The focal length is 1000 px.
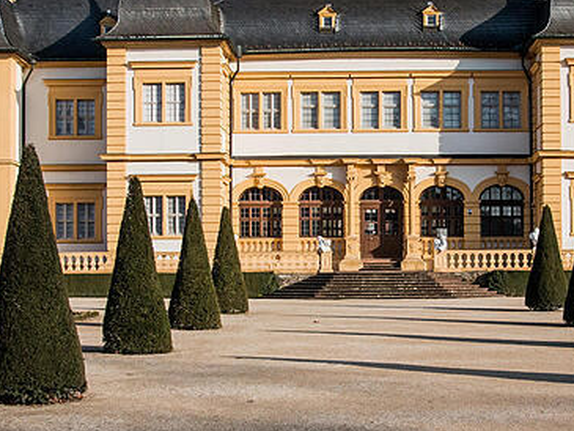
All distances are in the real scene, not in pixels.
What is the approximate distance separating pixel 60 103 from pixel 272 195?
8028mm

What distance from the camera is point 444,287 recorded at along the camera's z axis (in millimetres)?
27859

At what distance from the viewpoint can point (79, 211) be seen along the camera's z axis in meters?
36.0

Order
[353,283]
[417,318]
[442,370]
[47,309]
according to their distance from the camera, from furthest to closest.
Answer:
[353,283], [417,318], [442,370], [47,309]

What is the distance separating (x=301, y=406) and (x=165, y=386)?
6.70 feet

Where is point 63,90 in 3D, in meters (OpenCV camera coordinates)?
(-7.56, -4.26, 35.60)

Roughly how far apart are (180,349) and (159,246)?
747 inches

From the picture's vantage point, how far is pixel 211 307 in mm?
17475

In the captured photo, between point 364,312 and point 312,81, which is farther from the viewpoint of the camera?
point 312,81

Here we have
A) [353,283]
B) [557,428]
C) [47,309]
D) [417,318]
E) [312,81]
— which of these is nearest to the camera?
[557,428]

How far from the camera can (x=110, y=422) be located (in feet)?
28.7

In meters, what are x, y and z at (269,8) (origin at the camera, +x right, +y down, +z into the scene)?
(-0.56, -7.07, 34.81)

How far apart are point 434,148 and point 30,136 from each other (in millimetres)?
13940

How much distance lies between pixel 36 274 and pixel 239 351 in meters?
4.62

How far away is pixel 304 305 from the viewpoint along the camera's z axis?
24.7 m

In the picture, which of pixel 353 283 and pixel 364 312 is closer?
pixel 364 312

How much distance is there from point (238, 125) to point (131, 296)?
21.1 m

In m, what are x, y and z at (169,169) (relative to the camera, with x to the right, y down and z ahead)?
(-3.72, -1.47, 32.75)

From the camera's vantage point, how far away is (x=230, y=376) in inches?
452

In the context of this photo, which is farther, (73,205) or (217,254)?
(73,205)

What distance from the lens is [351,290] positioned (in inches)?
1116

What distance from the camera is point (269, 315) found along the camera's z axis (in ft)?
69.9

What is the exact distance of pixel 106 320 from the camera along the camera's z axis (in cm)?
1398
